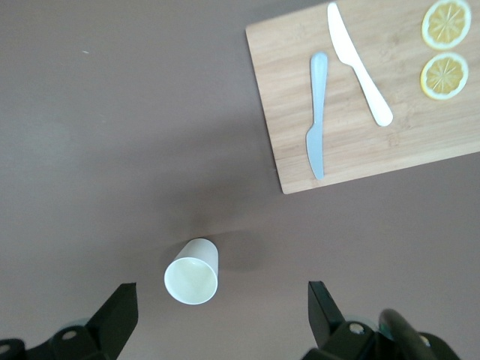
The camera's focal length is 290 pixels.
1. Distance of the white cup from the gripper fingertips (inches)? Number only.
11.7
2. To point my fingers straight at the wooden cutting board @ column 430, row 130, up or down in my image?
up
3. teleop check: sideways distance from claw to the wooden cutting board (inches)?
right: 11.0
